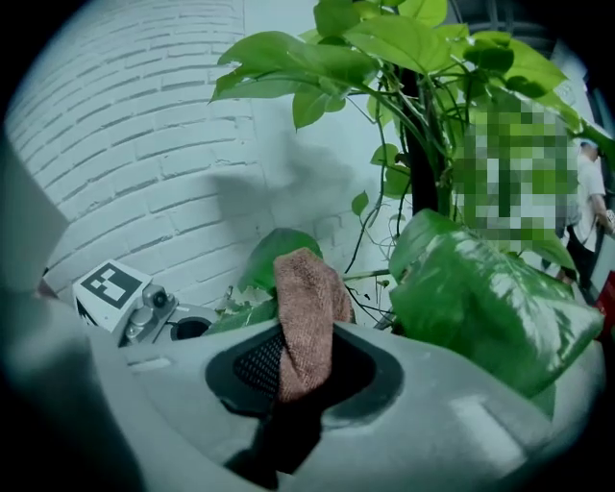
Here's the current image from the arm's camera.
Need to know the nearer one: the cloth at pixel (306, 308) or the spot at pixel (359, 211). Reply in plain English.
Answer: It's the cloth at pixel (306, 308).
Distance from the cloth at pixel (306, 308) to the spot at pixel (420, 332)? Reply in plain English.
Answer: Estimated: 71 mm.
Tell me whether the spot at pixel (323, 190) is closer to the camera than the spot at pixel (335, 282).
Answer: nope
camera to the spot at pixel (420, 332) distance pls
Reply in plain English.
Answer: Looks like 66 mm.
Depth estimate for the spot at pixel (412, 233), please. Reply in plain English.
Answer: It's about 139 mm away.
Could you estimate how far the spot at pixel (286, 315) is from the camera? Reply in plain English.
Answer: Roughly 81 mm.
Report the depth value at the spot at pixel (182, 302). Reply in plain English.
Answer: Its depth is about 285 mm.
